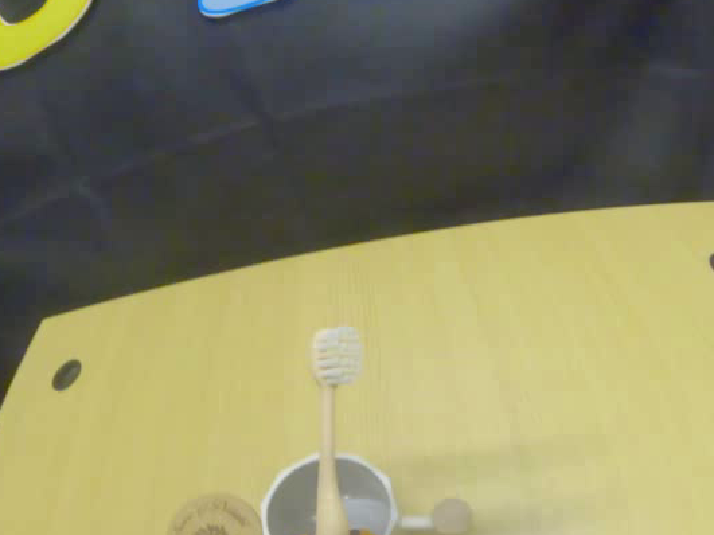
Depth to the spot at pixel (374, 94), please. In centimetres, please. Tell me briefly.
Somewhere near 50.4 cm.
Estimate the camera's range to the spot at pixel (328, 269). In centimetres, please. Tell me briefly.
55.8 cm from the camera.
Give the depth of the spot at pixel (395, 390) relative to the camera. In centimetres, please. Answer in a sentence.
Its depth is about 38.2 cm.
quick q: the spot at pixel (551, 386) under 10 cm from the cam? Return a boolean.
false
